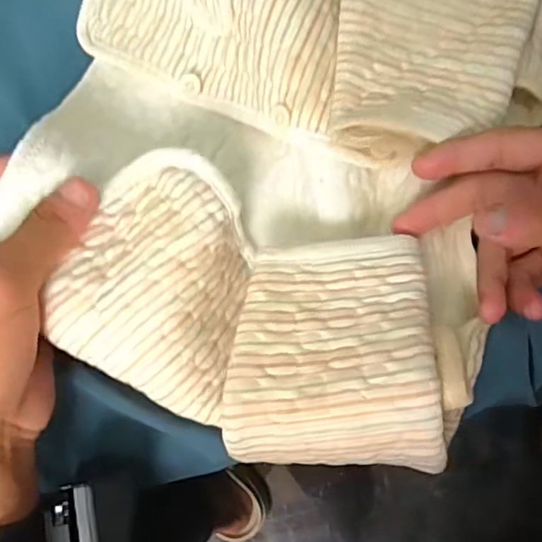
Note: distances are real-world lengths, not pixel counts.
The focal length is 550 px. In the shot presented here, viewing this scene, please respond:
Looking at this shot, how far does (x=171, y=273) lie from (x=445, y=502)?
642mm

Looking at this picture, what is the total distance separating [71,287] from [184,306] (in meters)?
0.049

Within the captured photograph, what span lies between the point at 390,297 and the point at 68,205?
149 mm

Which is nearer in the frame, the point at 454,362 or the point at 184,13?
the point at 454,362

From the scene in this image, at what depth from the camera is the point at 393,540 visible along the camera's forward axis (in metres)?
0.722

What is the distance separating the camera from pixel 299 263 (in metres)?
0.269

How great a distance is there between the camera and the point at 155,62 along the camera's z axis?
0.335 m

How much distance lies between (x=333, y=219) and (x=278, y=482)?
58.1 cm

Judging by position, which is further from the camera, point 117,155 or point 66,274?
point 117,155

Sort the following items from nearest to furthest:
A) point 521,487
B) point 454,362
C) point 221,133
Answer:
point 454,362 < point 221,133 < point 521,487

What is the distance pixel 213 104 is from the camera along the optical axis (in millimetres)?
322

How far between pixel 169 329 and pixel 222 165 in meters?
0.111

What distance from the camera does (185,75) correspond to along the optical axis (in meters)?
0.327

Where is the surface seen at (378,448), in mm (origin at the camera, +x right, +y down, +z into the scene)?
(48, 80, 235)

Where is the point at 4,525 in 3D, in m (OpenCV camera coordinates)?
(-0.117, 0.113, 0.244)

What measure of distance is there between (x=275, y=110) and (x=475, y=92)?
9.9 centimetres

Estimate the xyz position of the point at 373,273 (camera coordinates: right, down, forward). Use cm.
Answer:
(4.9, 0.3, 26.0)

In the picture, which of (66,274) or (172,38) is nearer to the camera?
(66,274)

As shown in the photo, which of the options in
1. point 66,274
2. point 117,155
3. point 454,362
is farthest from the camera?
point 117,155

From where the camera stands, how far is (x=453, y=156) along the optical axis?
26.1 cm

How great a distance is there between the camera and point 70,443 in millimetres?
312

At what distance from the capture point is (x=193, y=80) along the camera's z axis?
32.3 cm

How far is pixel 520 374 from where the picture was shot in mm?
284
